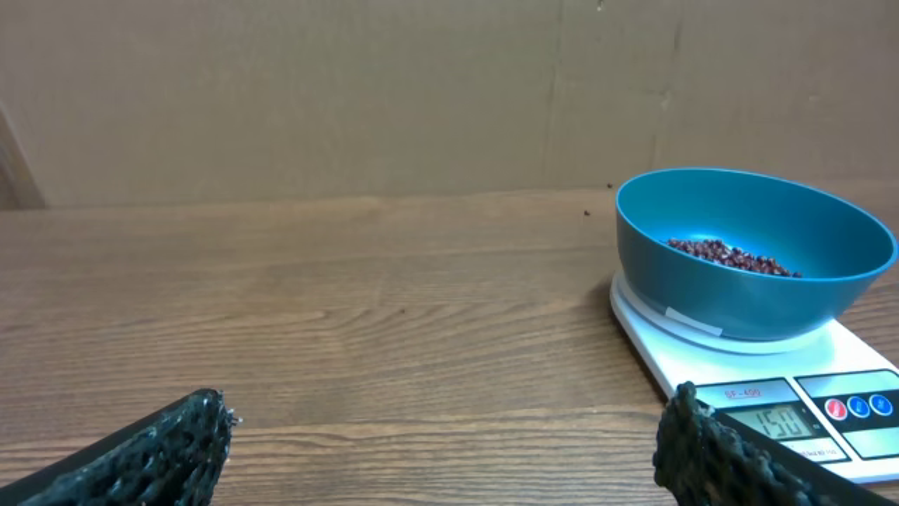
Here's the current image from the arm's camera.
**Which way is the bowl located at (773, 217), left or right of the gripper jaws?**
right

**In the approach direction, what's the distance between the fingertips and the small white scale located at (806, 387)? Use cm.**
about 14.7 centimetres

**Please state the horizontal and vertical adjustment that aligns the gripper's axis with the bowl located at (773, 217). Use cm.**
right: 26.2 centimetres; down: 6.3 centimetres

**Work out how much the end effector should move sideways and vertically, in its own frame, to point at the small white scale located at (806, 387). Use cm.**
right: 22.4 centimetres; down: 12.7 centimetres

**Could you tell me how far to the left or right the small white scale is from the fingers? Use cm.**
right: 22.4 centimetres

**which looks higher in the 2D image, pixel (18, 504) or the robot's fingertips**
the robot's fingertips

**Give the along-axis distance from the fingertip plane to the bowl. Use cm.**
about 27.3 centimetres

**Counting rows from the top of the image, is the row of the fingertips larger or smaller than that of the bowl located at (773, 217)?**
larger

